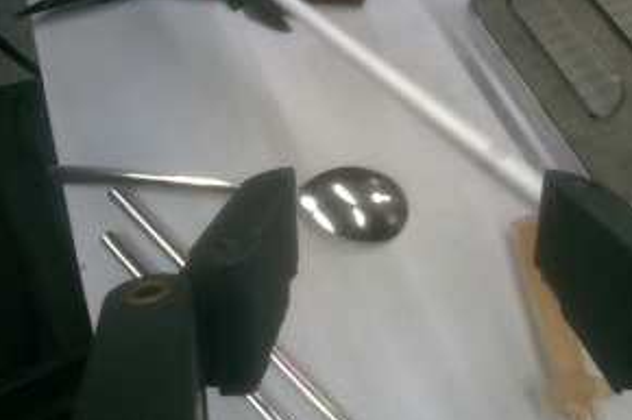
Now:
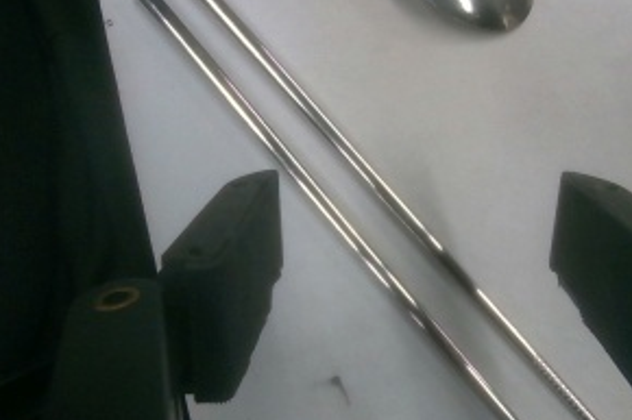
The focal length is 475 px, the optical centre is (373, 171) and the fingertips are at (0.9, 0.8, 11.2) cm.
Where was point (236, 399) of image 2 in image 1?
out of view
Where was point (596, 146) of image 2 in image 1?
[464, 322]
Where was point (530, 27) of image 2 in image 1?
[408, 232]
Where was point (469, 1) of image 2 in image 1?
[360, 216]
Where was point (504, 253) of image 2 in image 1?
out of view
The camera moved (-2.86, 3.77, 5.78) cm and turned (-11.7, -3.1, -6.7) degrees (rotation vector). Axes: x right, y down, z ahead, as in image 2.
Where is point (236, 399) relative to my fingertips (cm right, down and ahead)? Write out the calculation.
Match in image 1: out of view, so can't triangulate
Estimated depth ≈ 14.4 cm
Right of the camera = (x - centre x) * depth / focal length = (236 - 373) * 14.4 / 475 = -4.2 cm
Down from the camera = (y - centre y) * depth / focal length = (399 - 171) * 14.4 / 475 = 6.9 cm
From the fingertips = (right, down, depth) - fingertips = (-4.2, 6.9, 14.4) - (0.9, 0.8, 11.2) = (-5.1, 6.1, 3.2) cm
Would closing now pinch that exact spot? no
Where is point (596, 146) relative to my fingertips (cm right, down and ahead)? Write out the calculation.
Match in image 1: (464, 322)
Lens distortion: small
With the camera's turn undone = (464, 322) rotated by (11.7, 3.1, 6.7) degrees = (474, 232)
Disparity in x = 474 - 596 = -122 px
Pixels from centre = 474 - 373 = 101 px
Depth = (focal length * move right - pixels from centre * move ahead) / disparity = (475 * (-2.86) - 101 * 5.78) / (-122) = (-1358.5 - 583.78) / (-122) = -1942.28 / (-122) = 15.9 cm
Right of the camera = (x - centre x) * depth / focal length = (596 - 373) * 15.9 / 475 = 7.5 cm
Down from the camera = (y - centre y) * depth / focal length = (146 - 171) * 15.9 / 475 = -0.8 cm
From the fingertips = (right, down, depth) - fingertips = (7.5, -0.8, 15.9) - (0.9, 0.8, 11.2) = (6.6, -1.6, 4.7) cm
Would closing now pinch that exact spot? no
